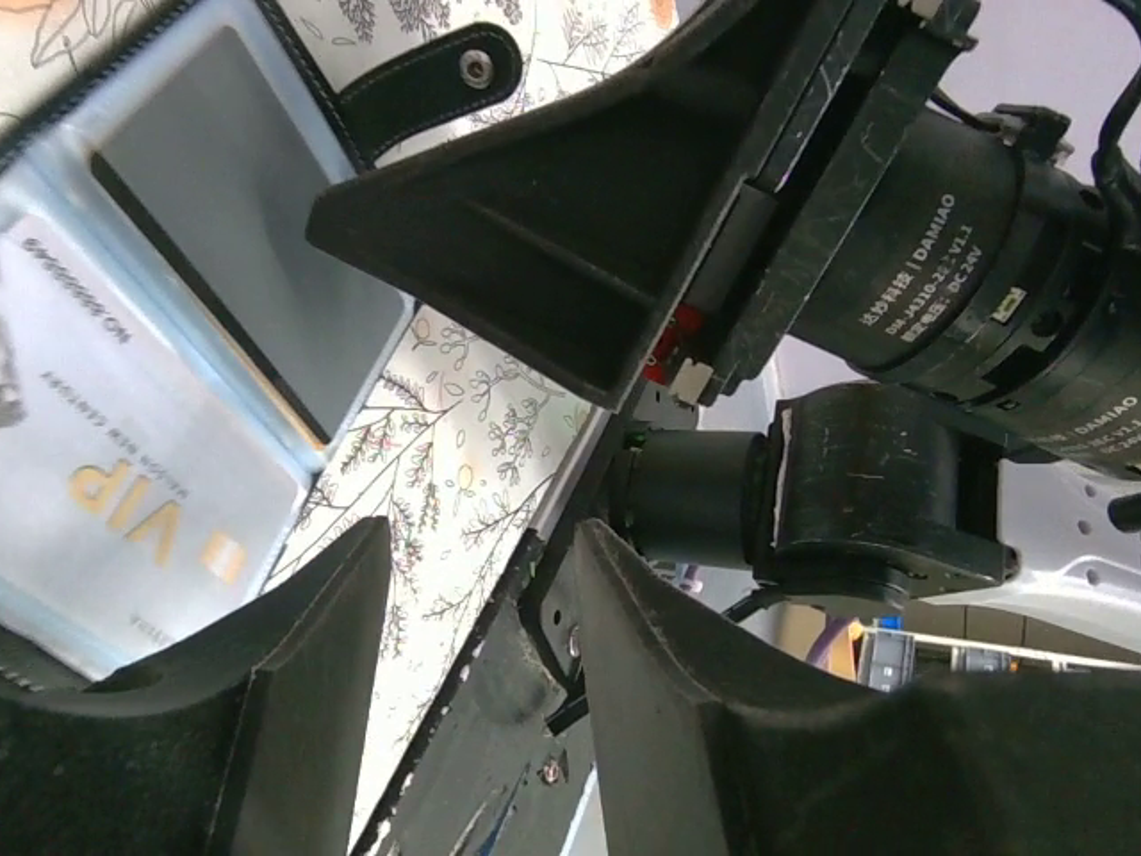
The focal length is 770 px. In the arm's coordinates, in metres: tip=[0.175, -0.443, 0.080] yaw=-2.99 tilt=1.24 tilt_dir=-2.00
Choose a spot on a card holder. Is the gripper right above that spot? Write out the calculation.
Card holder: pixel (47, 405)
Spot straight below the gripper: (252, 519)
Offset right in the image ≈ -0.050 m
Offset up in the image ≈ 0.024 m
Image right, in the arm's axes = (cos(yaw), sin(yaw)) = (cos(-2.99), sin(-2.99)) = (-0.989, -0.151)
Image up, in the arm's axes = (-sin(yaw), cos(yaw)) = (0.151, -0.989)
Move = offset right × image right + offset up × image up = -0.050 × (-0.989, -0.151) + 0.024 × (0.151, -0.989) = (0.053, -0.016) m
Target = tip + move = (0.175, -0.443) + (0.053, -0.016) = (0.228, -0.459) m
Distance to move = √(0.053² + (-0.016)²) = 0.055 m
Lined up (within 0.02 m)? 0.055 ≥ 0.02, so no
